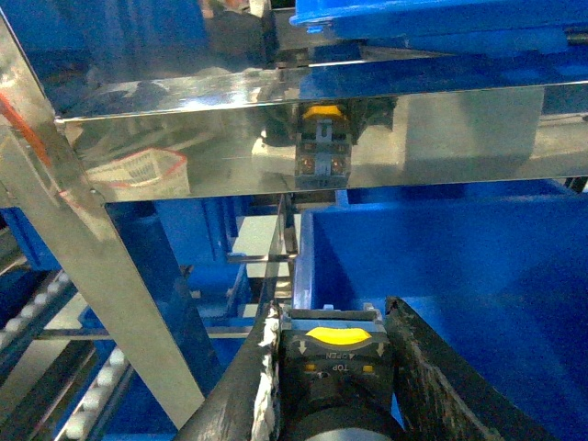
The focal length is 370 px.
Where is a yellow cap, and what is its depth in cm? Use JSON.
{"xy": [335, 339], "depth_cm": 8.8}
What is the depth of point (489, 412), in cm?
6.1
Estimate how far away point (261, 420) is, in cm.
6.8
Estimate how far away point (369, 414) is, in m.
0.07
